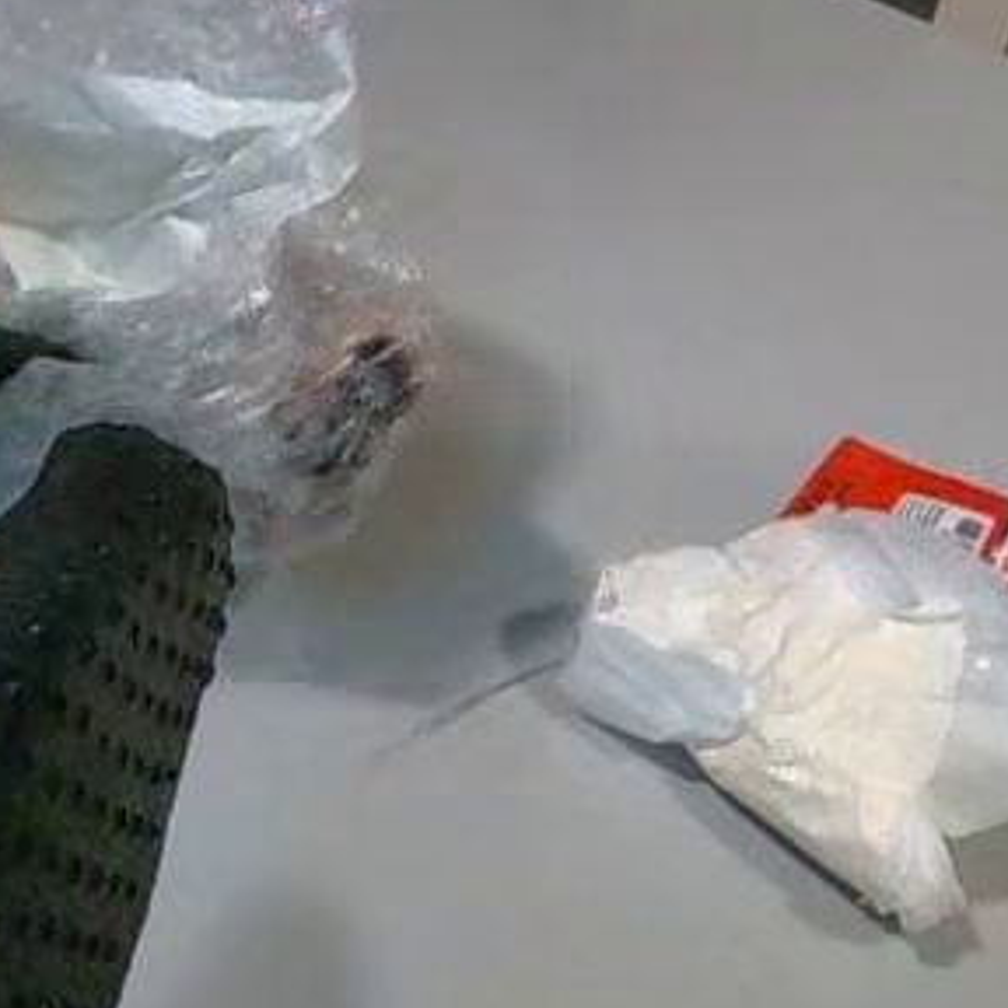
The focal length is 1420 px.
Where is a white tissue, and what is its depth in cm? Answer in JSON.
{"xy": [838, 663], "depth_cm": 20.2}
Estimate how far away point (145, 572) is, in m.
0.081
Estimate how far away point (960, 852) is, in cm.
21.0
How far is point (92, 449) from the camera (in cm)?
8.9
